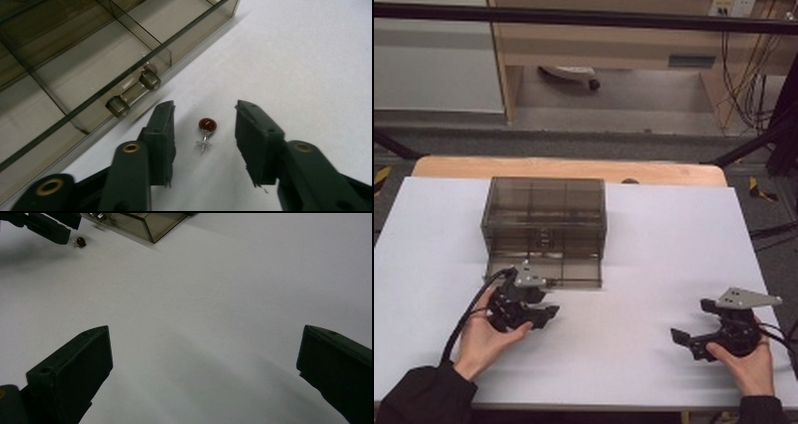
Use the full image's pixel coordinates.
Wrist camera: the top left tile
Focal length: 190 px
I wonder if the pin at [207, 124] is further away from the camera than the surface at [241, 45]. nope
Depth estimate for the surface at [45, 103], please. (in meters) It's 0.124 meters away.
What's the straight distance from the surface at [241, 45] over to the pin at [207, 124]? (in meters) About 0.077 meters apart.
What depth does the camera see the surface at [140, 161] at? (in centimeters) Roughly 6.1 centimeters from the viewpoint.
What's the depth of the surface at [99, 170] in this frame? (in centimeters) Depth: 11.2 centimeters.
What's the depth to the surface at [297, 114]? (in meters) Its depth is about 0.133 meters.
